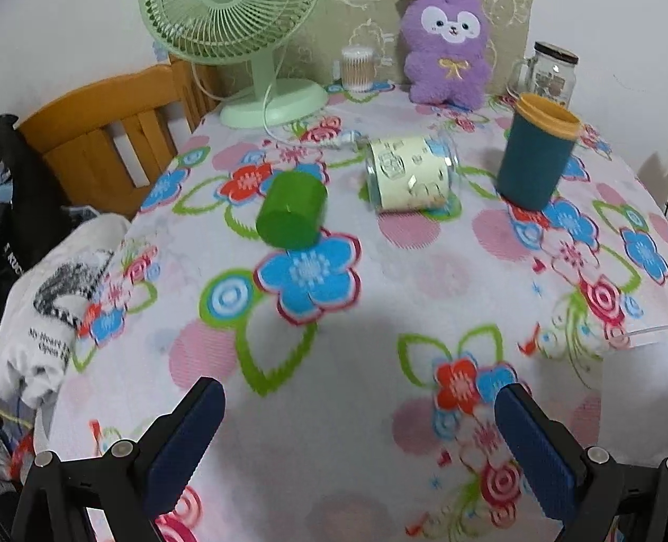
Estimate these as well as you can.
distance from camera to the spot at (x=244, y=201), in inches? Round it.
Looks like 13in.
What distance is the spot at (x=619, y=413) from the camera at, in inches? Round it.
It's roughly 6in from the lens.
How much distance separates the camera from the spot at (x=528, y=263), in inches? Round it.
It's about 10in away.
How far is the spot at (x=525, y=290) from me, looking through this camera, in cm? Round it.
Estimated at 23cm.
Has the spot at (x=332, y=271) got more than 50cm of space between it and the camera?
no
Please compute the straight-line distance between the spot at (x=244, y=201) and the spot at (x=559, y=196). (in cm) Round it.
Roughly 35cm.
